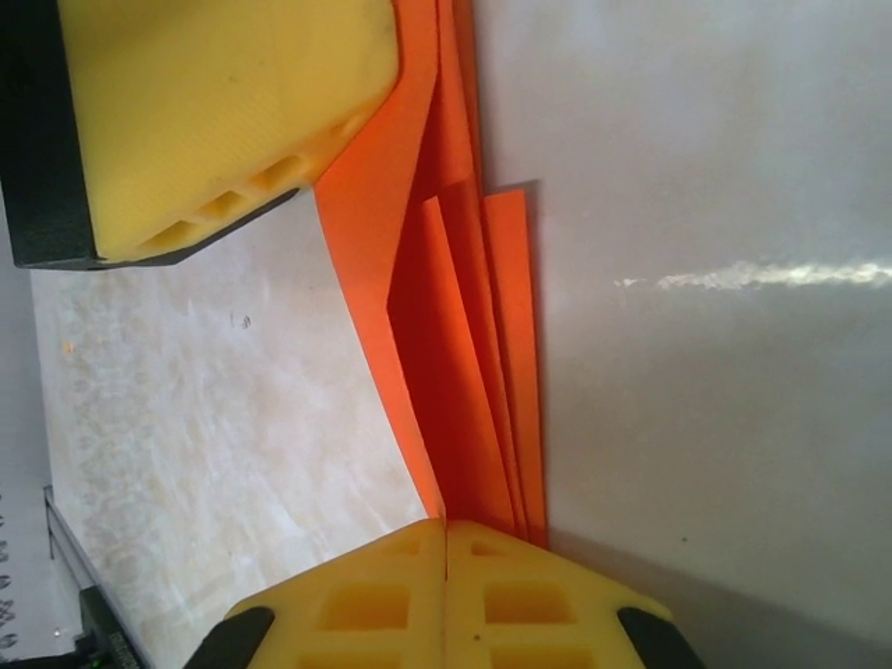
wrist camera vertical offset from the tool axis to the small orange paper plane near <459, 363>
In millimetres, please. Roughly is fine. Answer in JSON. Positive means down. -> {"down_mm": -32}
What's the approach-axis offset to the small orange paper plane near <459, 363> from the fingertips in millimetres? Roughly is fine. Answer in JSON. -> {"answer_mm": 7}
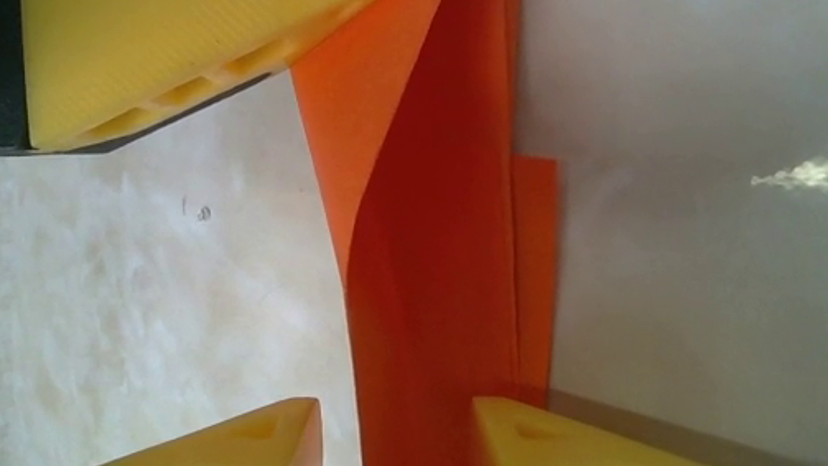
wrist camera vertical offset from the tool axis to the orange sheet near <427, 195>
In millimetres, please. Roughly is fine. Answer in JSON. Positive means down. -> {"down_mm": -29}
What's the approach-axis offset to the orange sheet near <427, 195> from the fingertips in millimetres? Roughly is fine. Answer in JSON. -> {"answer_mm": 16}
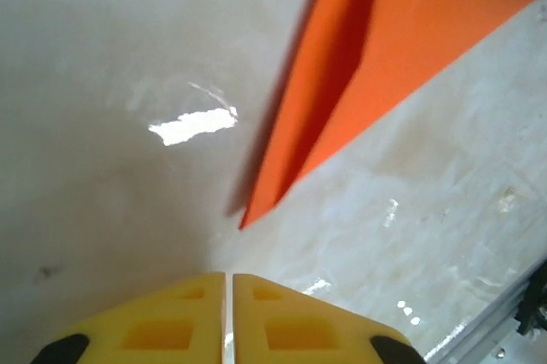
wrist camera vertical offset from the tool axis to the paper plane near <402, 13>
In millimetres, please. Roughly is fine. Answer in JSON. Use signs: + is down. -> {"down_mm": -56}
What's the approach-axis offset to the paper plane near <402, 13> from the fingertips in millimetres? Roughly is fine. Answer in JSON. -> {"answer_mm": 36}
